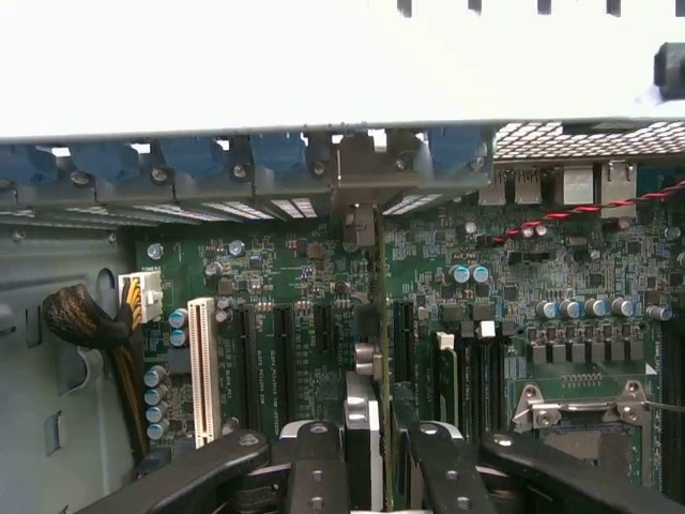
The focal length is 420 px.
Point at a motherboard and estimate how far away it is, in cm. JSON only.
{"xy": [529, 332], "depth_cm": 22.3}
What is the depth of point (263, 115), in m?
0.07
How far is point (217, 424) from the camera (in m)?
0.21
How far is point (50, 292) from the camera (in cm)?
16.1
